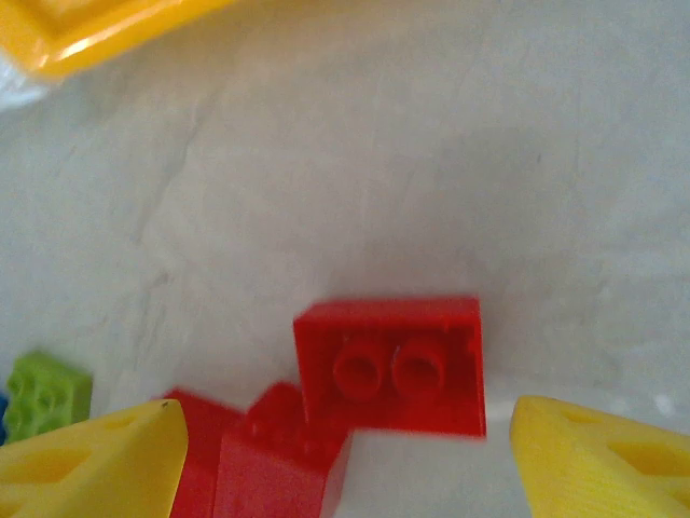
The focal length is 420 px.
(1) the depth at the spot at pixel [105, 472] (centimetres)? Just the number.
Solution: 6.4
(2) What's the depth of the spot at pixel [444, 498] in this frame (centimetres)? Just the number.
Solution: 13.5
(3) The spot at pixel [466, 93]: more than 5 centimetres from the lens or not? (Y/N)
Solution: Y
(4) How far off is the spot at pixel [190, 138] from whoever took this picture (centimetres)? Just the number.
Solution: 13.8
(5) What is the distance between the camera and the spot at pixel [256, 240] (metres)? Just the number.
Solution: 0.137
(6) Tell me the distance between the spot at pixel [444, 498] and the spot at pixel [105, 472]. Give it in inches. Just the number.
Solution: 4.3
